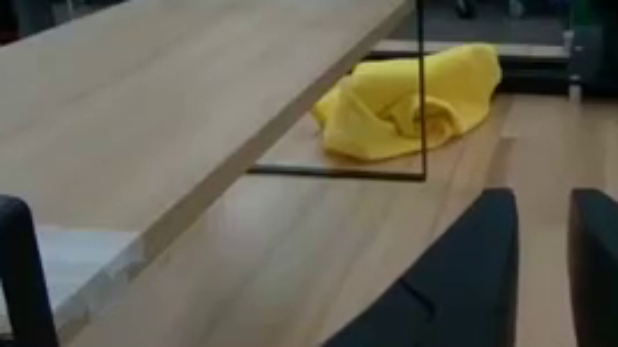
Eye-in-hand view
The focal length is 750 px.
What's the depth to point x=98, y=292? Answer: 224 millimeters
Between point x=591, y=320 and point x=422, y=241, how much farther out is the latter? Answer: 416 millimeters
Estimate the real-world distance between point x=480, y=285 and point x=422, y=241. Answer: 439 millimeters
is point x=346, y=290 nearer to camera compared to point x=480, y=285 Answer: no
Report the depth value at point x=17, y=19. Answer: 2824 millimeters
Work out how far point x=77, y=91 is from the camera's viewpoint. Answer: 380 millimeters
Say how far point x=17, y=19 is from point x=346, y=290. Answer: 2631 millimeters
